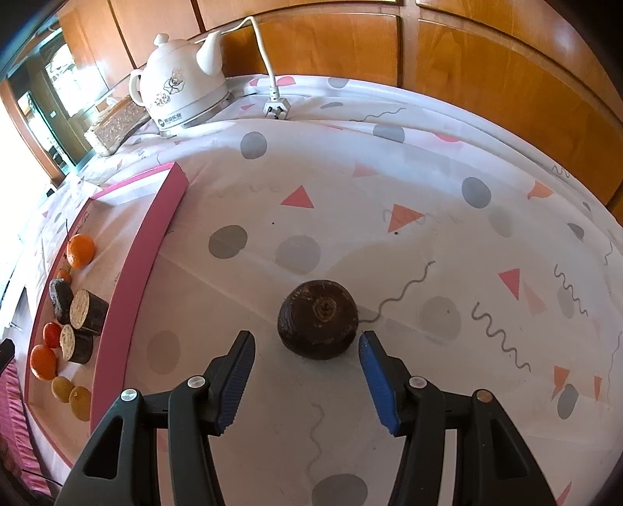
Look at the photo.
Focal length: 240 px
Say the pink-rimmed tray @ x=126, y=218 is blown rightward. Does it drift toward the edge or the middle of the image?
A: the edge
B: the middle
B

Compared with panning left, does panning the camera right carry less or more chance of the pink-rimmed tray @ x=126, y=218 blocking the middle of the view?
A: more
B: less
B

